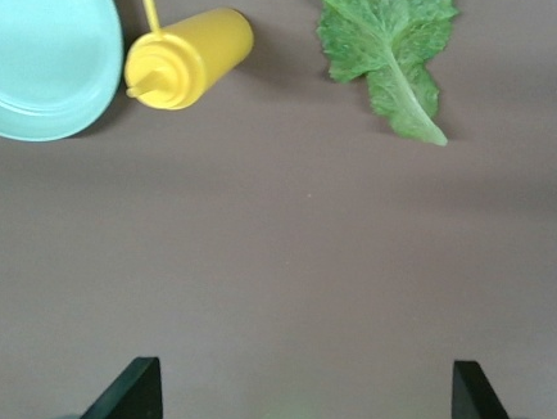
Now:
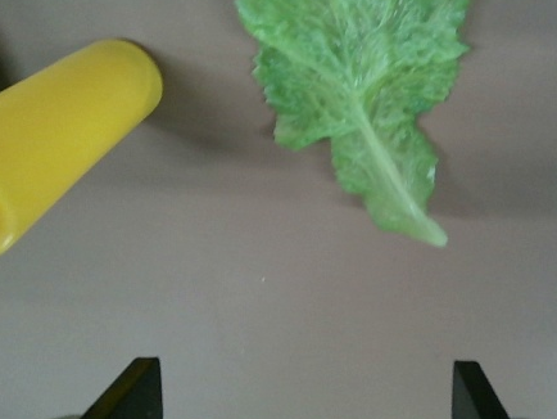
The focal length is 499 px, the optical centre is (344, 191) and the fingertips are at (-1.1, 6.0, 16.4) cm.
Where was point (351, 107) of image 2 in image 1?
[383, 49]
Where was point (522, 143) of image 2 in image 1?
[494, 80]
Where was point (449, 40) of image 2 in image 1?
[446, 5]
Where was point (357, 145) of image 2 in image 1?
[386, 78]
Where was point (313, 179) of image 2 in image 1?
[352, 110]
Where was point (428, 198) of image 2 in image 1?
[433, 116]
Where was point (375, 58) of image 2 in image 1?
[400, 16]
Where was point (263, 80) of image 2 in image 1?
[323, 36]
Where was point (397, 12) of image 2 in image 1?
out of view
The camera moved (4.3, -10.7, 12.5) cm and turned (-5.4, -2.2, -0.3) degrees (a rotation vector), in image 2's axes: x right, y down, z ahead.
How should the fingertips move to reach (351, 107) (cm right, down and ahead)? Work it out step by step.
Same point in image 1: (383, 49)
Lens distortion: small
Corrected for the turn = (383, 49) rotated by (5.4, 2.2, 0.3) degrees = (405, -4)
Disparity in y = -4 − 107 = -111 px
Pixels from centre = -4 − 191 = -195 px
Depth = (focal length × move down − pixels from centre × move ahead) ÷ disparity = (499 × (-10.7) − (-195) × 12.5) ÷ (-111) = (-5339.3 − (-2437.5)) ÷ (-111) = -2901.8 ÷ (-111) = 26.1 cm
Right of the camera = (x − centre x) × depth ÷ focal length = (351 − 344) × 26.1 ÷ 499 = 0.4 cm
Down from the camera = (y − centre y) × depth ÷ focal length = (107 − 191) × 26.1 ÷ 499 = -4.4 cm
From the fingertips = (right, down, depth) − fingertips = (0.4, -4.4, 26.1) − (-1.1, 6.0, 16.4) = (1.5, -10.4, 9.7) cm
Would the fingertips close on that exact spot? no
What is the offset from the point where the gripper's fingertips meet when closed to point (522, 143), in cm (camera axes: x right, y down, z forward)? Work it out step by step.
Same point in image 1: (494, 80)
Lens distortion: small
Corrected for the turn = (494, 80) rotated by (5.4, 2.2, 0.3) degrees = (520, 29)
Disparity in y = 29 − 143 = -114 px
Pixels from centre = 29 − 191 = -162 px
Depth = (focal length × move down − pixels from centre × move ahead) ÷ disparity = (499 × (-10.7) − (-162) × 12.5) ÷ (-114) = (-5339.3 − (-2025)) ÷ (-114) = -3314.3 ÷ (-114) = 29.1 cm
Right of the camera = (x − centre x) × depth ÷ focal length = (522 − 344) × 29.1 ÷ 499 = 10.4 cm
Down from the camera = (y − centre y) × depth ÷ focal length = (143 − 191) × 29.1 ÷ 499 = -2.8 cm
From the fingertips = (right, down, depth) − fingertips = (10.4, -2.8, 29.1) − (-1.1, 6.0, 16.4) = (11.5, -8.8, 12.7) cm
Would the fingertips close on that exact spot? no
